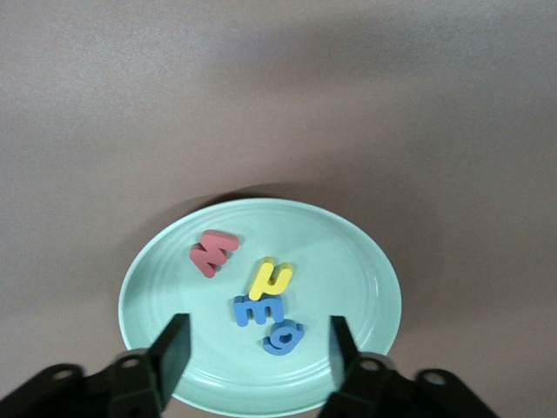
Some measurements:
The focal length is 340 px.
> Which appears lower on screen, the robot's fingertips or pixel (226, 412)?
pixel (226, 412)
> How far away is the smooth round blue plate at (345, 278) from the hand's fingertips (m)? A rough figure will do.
~0.11 meters
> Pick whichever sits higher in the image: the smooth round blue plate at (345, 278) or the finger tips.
the smooth round blue plate at (345, 278)
